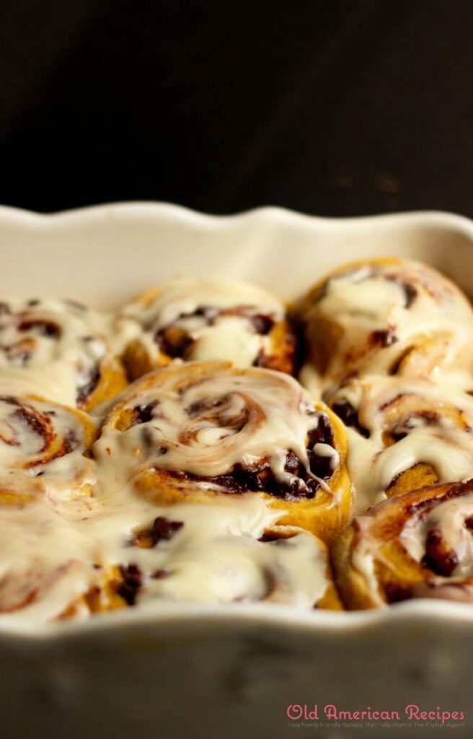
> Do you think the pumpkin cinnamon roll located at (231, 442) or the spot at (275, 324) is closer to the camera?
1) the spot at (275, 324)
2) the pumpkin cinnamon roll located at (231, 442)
2
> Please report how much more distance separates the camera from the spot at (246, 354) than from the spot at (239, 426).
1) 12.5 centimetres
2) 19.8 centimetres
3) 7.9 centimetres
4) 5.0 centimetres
3
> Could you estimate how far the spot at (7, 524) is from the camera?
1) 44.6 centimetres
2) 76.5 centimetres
1
